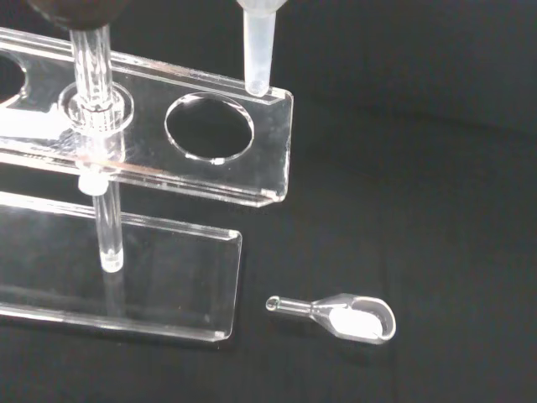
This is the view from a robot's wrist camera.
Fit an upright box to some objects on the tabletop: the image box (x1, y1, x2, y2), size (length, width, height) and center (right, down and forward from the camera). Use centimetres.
1. glass weighing scoop: [266, 294, 396, 345], [10.6, 3.2, 1.5], [5.2, 9.3, 42.0] cm

